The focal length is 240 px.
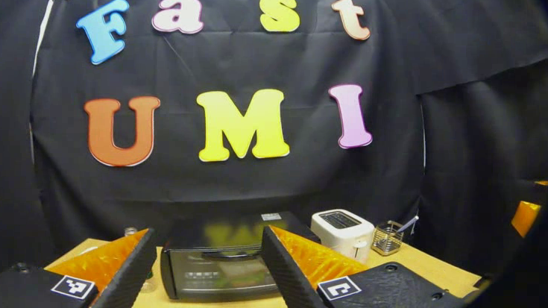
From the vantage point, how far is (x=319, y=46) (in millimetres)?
982

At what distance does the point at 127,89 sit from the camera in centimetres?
76.5

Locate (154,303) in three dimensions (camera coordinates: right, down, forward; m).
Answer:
(-0.245, 0.424, 0.413)

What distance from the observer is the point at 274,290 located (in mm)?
480

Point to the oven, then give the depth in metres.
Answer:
[221,265], 0.435 metres

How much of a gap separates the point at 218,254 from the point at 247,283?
0.12 metres

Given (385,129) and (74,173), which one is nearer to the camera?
(74,173)

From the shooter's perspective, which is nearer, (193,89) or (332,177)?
(193,89)

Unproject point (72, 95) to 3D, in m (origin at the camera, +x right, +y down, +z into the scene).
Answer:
(-0.798, -0.254, 0.674)

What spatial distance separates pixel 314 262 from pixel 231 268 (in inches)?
16.13

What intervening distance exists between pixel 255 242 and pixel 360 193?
0.71 metres

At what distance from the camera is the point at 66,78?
0.66 metres

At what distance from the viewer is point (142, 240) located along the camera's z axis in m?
0.11

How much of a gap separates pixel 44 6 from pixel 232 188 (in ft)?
4.43

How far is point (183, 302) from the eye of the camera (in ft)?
1.43

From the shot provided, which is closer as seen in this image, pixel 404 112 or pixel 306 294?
pixel 306 294

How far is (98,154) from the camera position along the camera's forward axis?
72.5cm

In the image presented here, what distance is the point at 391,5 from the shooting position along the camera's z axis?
101.2 cm
